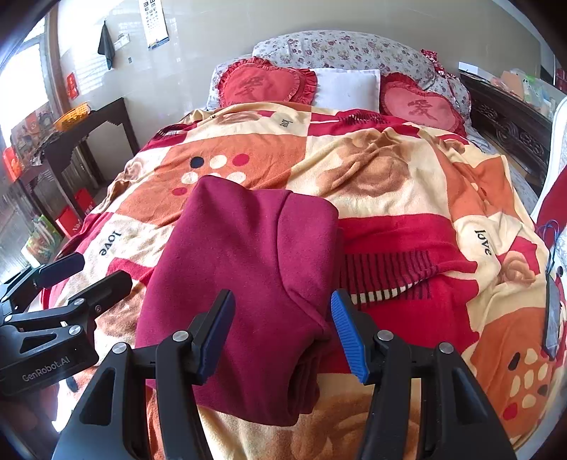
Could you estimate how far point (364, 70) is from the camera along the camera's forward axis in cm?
68.6

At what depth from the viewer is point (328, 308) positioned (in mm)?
163

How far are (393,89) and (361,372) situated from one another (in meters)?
1.033

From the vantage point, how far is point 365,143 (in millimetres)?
349

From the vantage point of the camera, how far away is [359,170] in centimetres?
31.8

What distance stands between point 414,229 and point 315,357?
215 mm

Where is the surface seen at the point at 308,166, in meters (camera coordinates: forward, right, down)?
(0.343, 0.039, -0.116)

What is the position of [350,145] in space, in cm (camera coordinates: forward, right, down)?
(34.3, 11.5, -15.9)

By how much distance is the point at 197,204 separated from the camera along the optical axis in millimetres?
248

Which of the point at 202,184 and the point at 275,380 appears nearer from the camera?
the point at 275,380

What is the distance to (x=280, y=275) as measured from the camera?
0.187 metres

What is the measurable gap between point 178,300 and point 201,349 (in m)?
0.117

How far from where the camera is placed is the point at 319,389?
0.530 feet

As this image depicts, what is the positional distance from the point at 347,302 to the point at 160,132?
28.59 inches

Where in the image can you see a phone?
(551, 315)

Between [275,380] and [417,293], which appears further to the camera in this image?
[417,293]

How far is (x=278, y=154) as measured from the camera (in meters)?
0.366

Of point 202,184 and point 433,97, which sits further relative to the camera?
point 433,97
